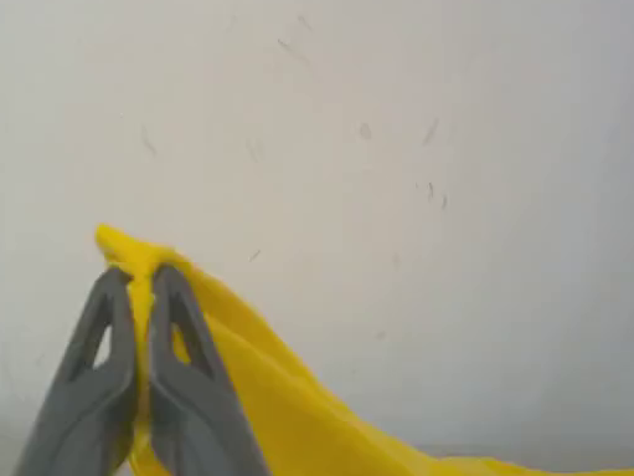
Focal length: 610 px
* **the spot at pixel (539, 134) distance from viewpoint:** 654 mm
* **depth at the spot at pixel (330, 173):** 601 mm
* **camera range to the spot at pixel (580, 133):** 668 mm
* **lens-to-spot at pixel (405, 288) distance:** 679 mm
